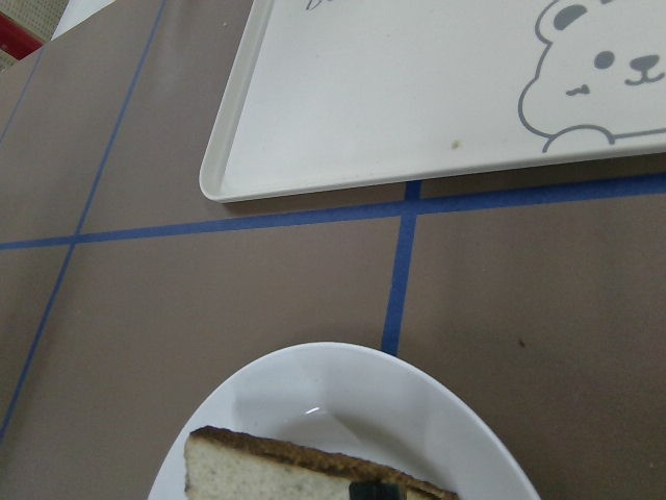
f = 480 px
Input: distance from camera to the point at (210,444)?
Output: 195 mm
Input: Between the point at (313,71) and the point at (334,341), what's closest to the camera?
Output: The point at (334,341)
Input: Which one is closer up, the point at (593,290) or the point at (481,199)?
Output: The point at (593,290)
